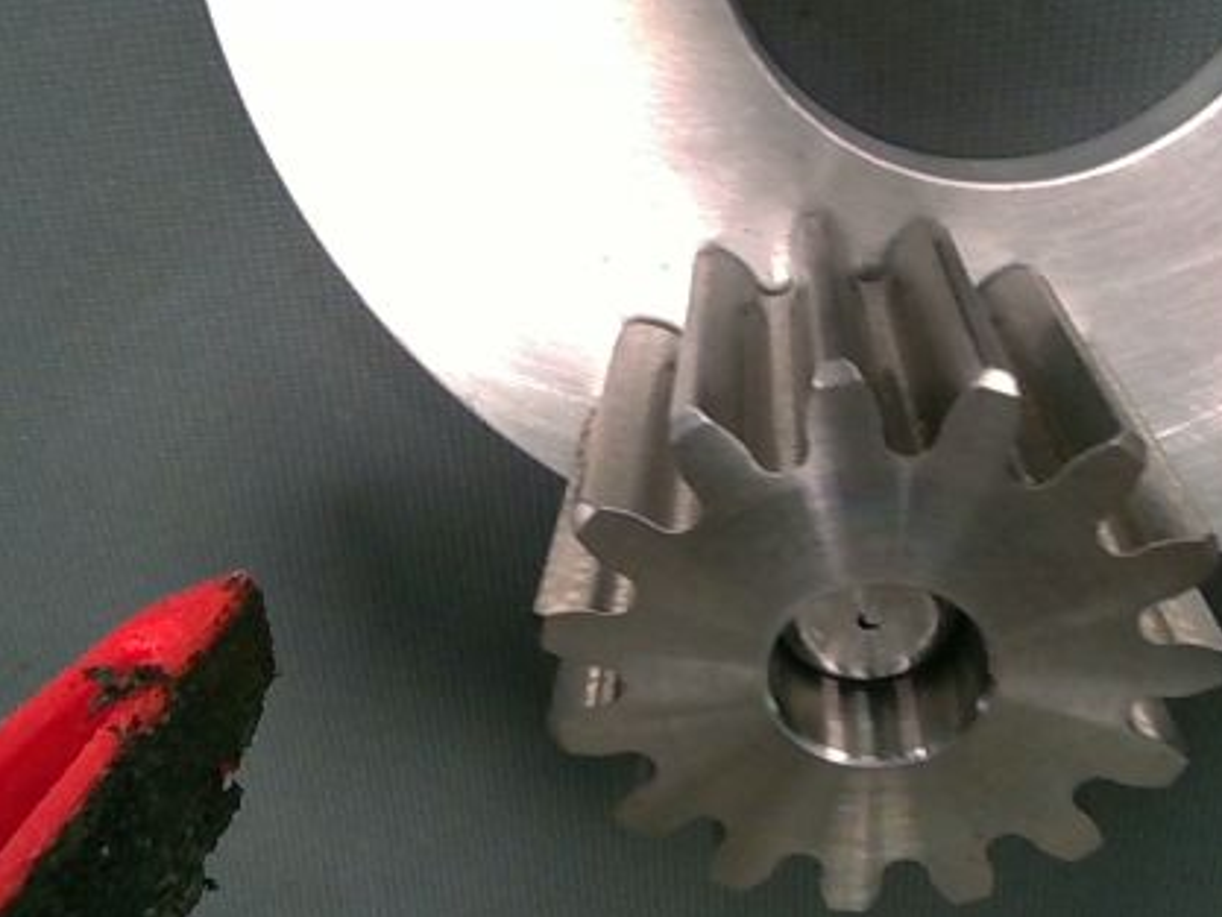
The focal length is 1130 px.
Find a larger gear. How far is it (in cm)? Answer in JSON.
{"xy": [877, 563], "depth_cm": 7.8}
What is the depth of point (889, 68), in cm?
10.1
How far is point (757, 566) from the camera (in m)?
0.079
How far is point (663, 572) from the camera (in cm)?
8.0
